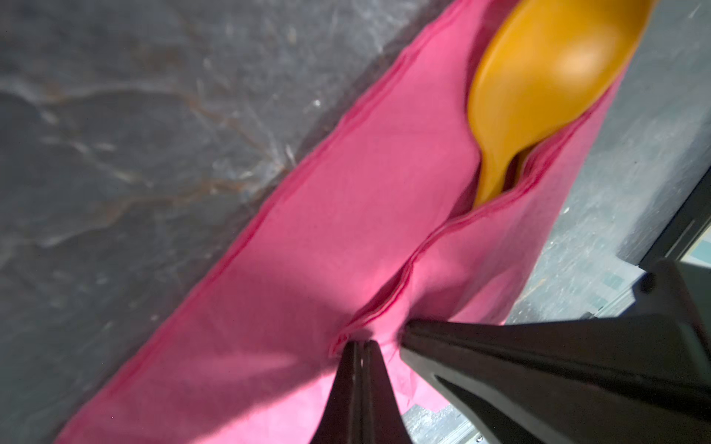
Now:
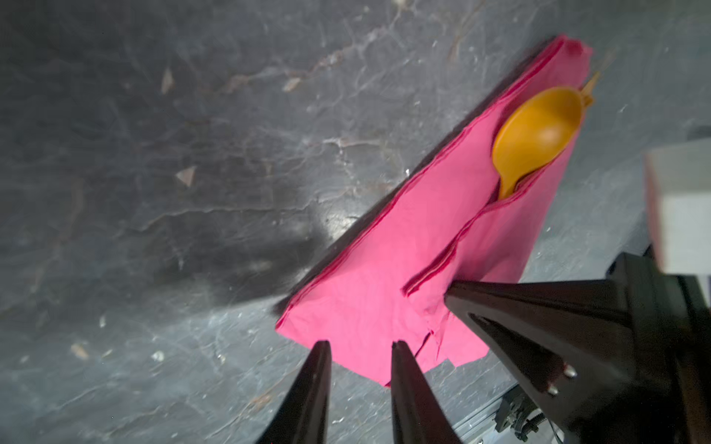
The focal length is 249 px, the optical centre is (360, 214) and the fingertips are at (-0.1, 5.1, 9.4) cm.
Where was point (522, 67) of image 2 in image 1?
out of view
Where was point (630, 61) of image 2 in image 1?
out of view
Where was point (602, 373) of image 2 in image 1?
out of view
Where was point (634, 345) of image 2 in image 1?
out of view
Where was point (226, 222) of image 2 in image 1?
out of view
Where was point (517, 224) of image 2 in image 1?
[520, 225]
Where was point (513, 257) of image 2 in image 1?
[510, 272]
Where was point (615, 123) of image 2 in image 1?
[678, 38]
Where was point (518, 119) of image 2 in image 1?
[521, 26]
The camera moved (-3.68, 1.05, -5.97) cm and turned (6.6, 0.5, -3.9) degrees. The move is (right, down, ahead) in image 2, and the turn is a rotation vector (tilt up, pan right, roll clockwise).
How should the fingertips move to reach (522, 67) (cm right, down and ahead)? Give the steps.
Match in image 1: out of view, so can't triangulate
Depth ≈ 12.2 cm
Right of the camera ≈ 8.0 cm
Down from the camera ≈ -6.7 cm
Offset = (right, down, depth) − fingertips = (8.0, -6.7, 12.2) − (-0.1, 5.1, 9.4) = (8.1, -11.8, 2.8) cm
Is that point where the fingertips would close? no
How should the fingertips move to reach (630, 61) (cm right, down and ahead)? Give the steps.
Match in image 1: out of view, so can't triangulate
Depth ≈ 16.3 cm
Right of the camera ≈ 17.9 cm
Down from the camera ≈ -9.4 cm
Offset = (right, down, depth) − fingertips = (17.9, -9.4, 16.3) − (-0.1, 5.1, 9.4) = (18.0, -14.5, 6.9) cm
Is that point where the fingertips would close? no
